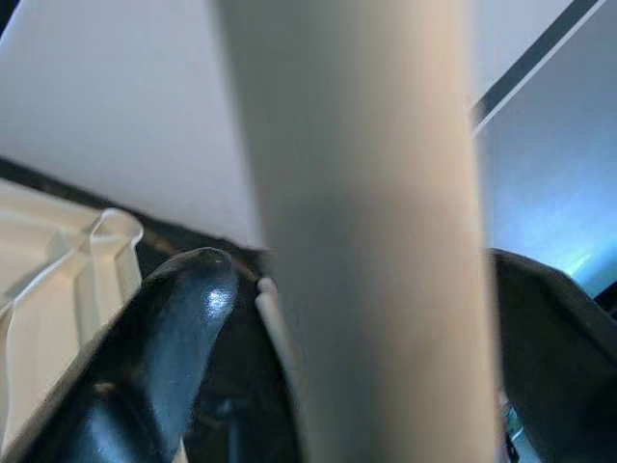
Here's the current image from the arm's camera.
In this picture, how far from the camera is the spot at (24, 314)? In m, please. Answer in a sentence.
Seen from the camera, the spot at (24, 314) lies at a depth of 0.319 m.
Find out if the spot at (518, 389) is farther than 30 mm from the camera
yes
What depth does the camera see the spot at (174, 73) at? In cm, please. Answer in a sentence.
The camera is separated from the spot at (174, 73) by 58.6 cm.
